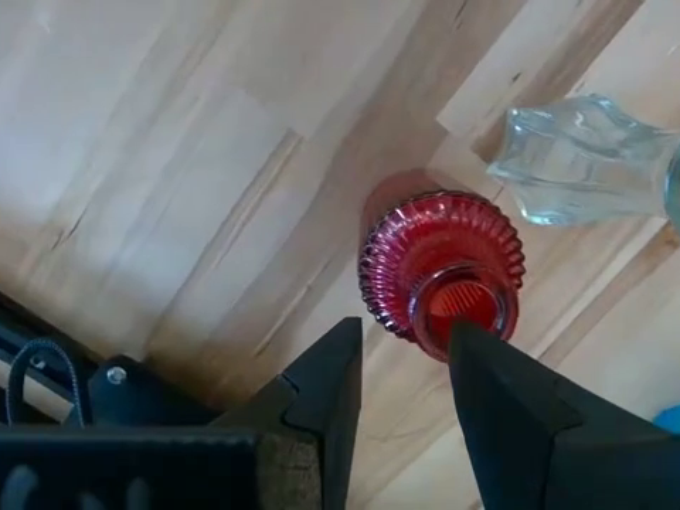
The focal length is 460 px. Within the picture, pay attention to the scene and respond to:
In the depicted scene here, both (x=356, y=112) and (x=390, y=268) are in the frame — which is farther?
(x=356, y=112)

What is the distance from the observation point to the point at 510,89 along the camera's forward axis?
223 mm

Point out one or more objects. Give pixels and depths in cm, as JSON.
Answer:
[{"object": "ribbed red vase", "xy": [442, 269], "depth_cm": 12.4}]

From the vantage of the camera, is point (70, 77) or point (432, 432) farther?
point (432, 432)

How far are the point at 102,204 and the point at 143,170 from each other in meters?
0.030

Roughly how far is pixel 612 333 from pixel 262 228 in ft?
0.675

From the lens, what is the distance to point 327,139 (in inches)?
9.29

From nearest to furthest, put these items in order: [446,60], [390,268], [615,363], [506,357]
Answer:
[506,357] → [390,268] → [446,60] → [615,363]

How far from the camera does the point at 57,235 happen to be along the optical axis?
0.851ft

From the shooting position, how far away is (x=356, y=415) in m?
0.095

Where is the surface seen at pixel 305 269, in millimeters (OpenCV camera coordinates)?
(-19, 8, 254)

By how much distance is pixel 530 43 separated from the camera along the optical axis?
0.713 ft

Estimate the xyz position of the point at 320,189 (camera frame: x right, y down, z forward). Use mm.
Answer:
(-10, -34, 243)

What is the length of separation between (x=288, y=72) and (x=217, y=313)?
13.5 cm

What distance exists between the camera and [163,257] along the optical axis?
25.8 cm

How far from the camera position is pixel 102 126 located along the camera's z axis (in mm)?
242

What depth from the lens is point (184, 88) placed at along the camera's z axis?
23.5 cm

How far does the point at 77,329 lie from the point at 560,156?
0.284m
